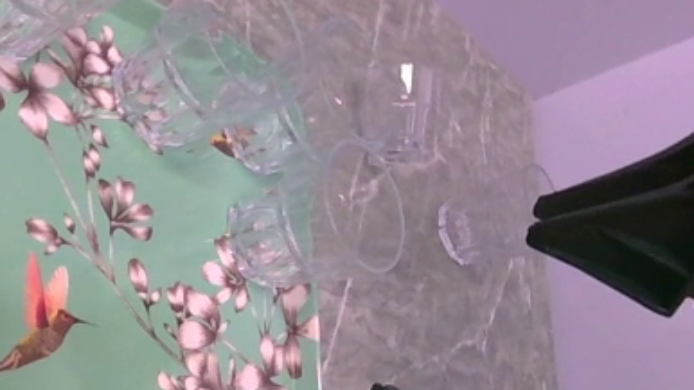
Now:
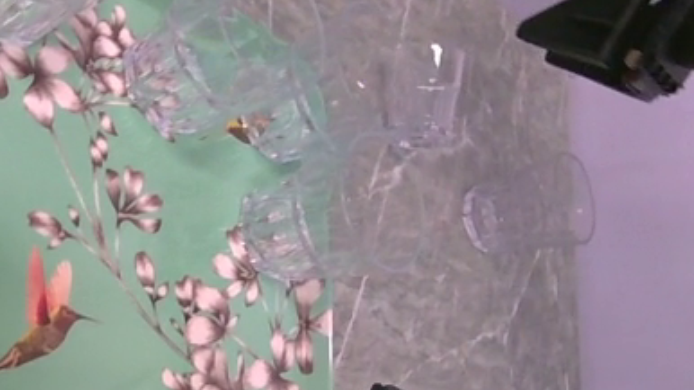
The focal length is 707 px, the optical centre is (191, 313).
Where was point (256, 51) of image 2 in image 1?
[238, 67]
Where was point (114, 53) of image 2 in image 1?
[103, 70]
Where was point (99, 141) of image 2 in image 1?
[92, 152]
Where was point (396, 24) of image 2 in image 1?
[367, 46]
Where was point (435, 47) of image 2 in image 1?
[406, 66]
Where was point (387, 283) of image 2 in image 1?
[369, 291]
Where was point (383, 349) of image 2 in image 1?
[368, 355]
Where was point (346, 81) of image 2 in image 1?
[323, 97]
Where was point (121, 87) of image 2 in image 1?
[111, 102]
